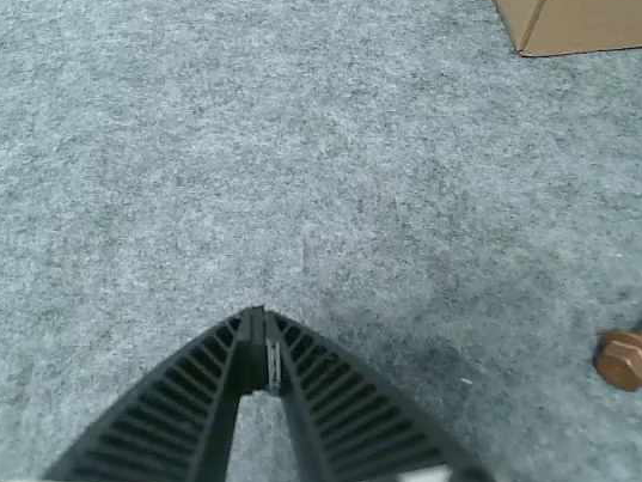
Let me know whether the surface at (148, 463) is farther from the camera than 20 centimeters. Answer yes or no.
no
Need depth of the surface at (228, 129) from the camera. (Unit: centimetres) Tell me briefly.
Estimated at 23.6 centimeters.
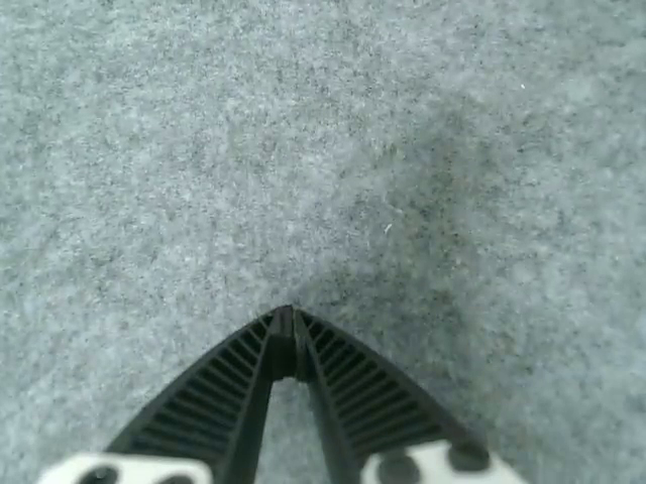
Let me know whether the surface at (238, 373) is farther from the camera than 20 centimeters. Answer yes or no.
no
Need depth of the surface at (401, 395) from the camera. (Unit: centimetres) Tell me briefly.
Estimated at 9.0 centimeters.
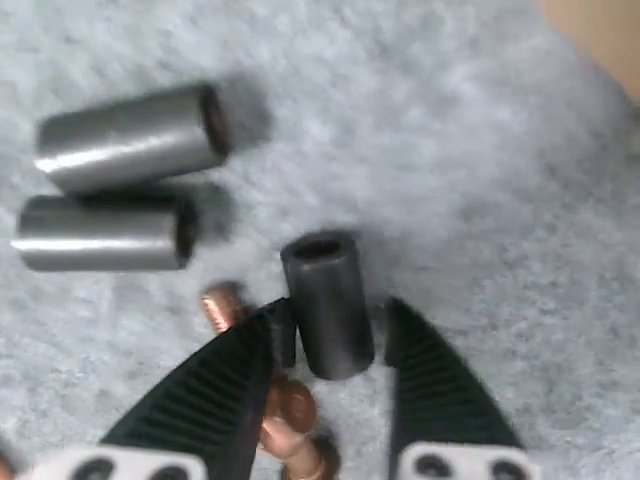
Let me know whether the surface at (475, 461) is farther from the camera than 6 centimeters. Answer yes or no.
yes
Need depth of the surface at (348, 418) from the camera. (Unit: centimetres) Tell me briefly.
Estimated at 13.7 centimeters.
